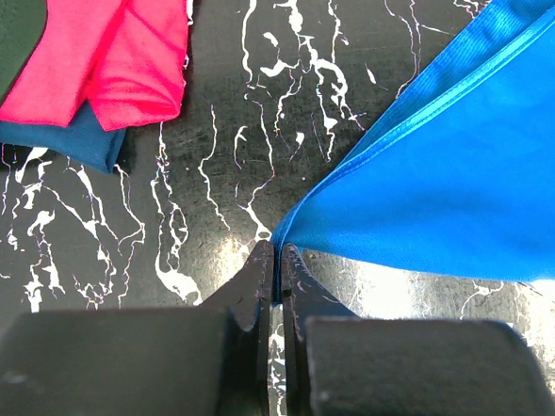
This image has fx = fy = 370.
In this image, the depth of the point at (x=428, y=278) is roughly 22.2 cm.
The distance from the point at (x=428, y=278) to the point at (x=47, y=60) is 25.9 cm.
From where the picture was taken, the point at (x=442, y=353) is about 3.2 cm away.
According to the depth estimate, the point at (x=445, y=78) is 21.9 cm from the camera.
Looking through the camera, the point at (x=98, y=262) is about 24.4 cm away.
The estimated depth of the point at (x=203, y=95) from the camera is 24.0 cm.
